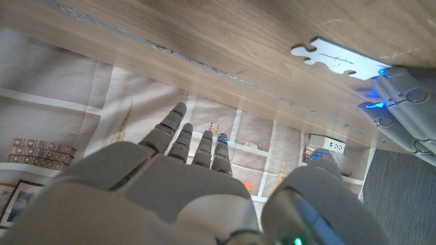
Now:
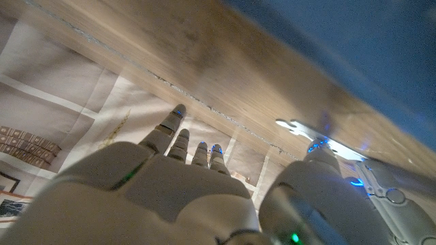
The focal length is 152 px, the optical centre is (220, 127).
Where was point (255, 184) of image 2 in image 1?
[267, 150]
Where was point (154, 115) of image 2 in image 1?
[157, 100]
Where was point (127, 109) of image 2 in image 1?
[129, 99]
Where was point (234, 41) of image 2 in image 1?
out of view
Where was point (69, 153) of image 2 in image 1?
[85, 152]
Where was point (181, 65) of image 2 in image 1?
[182, 11]
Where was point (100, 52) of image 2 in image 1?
[91, 36]
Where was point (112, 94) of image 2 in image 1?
[111, 87]
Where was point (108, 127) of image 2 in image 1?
[115, 120]
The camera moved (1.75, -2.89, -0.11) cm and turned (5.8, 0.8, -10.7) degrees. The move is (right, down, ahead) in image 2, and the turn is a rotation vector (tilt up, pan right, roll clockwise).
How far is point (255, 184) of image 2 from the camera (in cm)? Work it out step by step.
In image 1: (267, 150)
Lens distortion: small, but non-square pixels can throw off triangulation
Depth ≈ 58.5 cm
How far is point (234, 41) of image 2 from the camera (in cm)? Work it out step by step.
In image 1: out of view, so can't triangulate
Depth ≈ 7.4 cm
